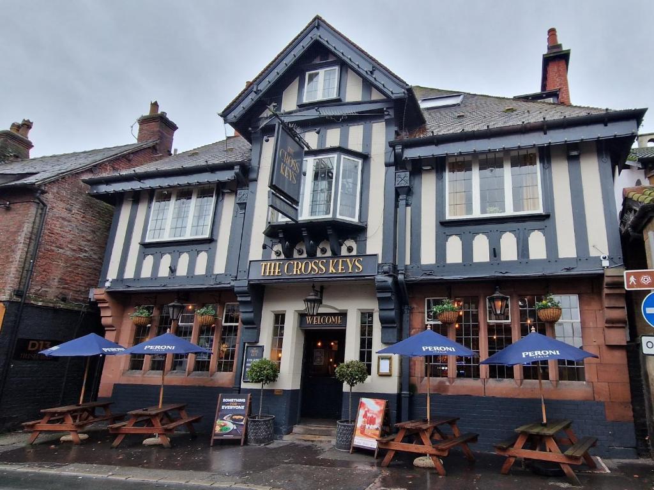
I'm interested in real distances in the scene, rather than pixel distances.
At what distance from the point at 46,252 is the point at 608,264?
1554cm

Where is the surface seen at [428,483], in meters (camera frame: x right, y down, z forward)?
(1.68, 3.94, 7.49)

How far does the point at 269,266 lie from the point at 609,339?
809cm

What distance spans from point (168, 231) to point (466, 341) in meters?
9.31

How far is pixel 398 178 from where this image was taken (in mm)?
11930

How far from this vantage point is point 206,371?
517 inches

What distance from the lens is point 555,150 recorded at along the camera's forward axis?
436 inches

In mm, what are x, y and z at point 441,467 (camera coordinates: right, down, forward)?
(2013, 3941, 8016)

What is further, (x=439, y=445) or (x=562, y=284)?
(x=562, y=284)

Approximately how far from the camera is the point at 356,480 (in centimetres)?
768

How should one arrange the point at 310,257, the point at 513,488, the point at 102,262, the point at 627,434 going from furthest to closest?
the point at 102,262 → the point at 310,257 → the point at 627,434 → the point at 513,488

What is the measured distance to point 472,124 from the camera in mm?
12539

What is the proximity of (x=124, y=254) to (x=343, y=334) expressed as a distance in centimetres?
744

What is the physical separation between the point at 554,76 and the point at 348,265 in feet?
40.5

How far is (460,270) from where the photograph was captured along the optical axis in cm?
1091

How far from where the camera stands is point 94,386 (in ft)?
51.5

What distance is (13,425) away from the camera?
12.9m

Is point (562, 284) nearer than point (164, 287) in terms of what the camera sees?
Yes

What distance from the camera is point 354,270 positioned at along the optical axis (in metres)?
11.3

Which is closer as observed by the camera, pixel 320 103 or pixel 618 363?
pixel 618 363

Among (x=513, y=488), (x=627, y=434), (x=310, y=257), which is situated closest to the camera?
(x=513, y=488)

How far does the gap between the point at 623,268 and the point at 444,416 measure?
5.05 meters

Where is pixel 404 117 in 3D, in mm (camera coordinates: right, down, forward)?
(2237, -3673, 13086)
